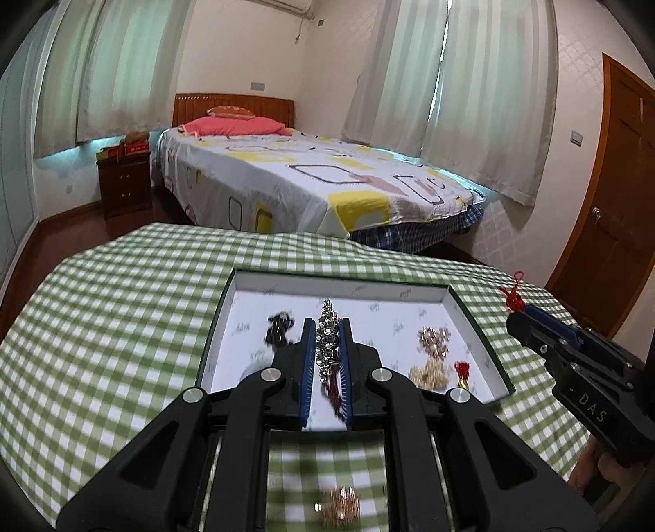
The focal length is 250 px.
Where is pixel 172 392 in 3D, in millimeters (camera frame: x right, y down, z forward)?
(-149, 123, 186)

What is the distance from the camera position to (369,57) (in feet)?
5.116

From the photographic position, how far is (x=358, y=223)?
59.9 centimetres

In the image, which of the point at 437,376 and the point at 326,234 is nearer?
the point at 437,376

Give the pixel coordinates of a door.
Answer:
[614, 196]

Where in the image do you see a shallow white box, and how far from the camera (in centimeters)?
(474, 329), 29.8 centimeters

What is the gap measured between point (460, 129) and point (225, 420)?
1845 millimetres

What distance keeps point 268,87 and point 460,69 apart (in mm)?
1923

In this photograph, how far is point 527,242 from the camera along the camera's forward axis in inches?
51.27

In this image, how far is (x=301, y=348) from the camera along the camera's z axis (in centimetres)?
9.5

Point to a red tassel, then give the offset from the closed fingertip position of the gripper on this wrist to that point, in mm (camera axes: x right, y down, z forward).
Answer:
(461,370), offset (163, 94, 126)

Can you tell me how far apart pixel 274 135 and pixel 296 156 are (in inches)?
47.58

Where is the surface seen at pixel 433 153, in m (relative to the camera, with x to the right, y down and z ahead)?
(0.758, -0.794, 1.577)

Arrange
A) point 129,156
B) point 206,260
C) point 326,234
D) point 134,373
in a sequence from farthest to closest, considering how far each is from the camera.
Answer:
point 129,156 > point 326,234 > point 206,260 > point 134,373

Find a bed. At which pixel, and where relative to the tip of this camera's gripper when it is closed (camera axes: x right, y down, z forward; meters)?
(307, 180), offset (-0.052, -0.253, 0.500)

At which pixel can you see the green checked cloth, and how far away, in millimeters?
[122,327], 227 millimeters

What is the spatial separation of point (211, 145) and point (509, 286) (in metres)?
1.359

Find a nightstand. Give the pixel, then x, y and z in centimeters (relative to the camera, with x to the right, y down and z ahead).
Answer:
(124,184), at (-152.6, -60.2, 137.0)

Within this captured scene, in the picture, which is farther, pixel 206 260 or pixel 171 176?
pixel 171 176

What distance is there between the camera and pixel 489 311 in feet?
1.281

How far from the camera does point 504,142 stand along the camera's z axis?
1.166 meters

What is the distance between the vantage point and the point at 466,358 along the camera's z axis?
28.5 centimetres

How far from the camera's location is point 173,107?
152.5cm
